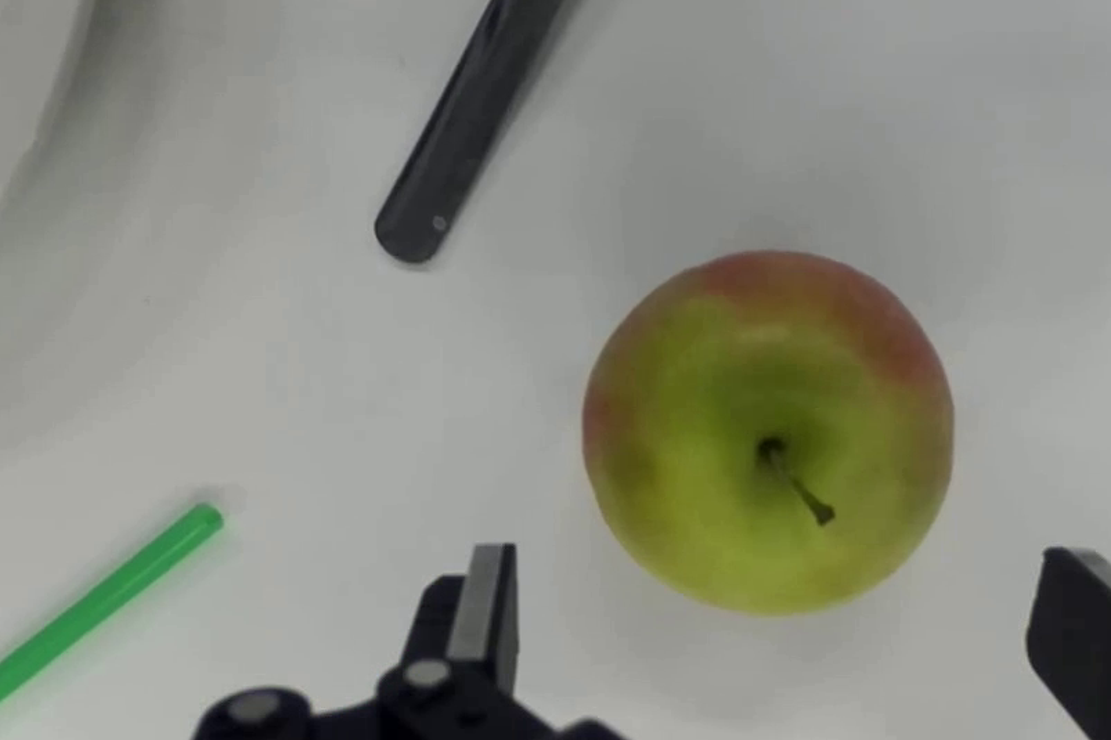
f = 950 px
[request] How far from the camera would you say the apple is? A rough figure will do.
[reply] Roughly 16 centimetres.
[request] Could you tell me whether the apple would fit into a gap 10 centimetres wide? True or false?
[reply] True.
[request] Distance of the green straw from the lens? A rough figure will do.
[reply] Roughly 23 centimetres.
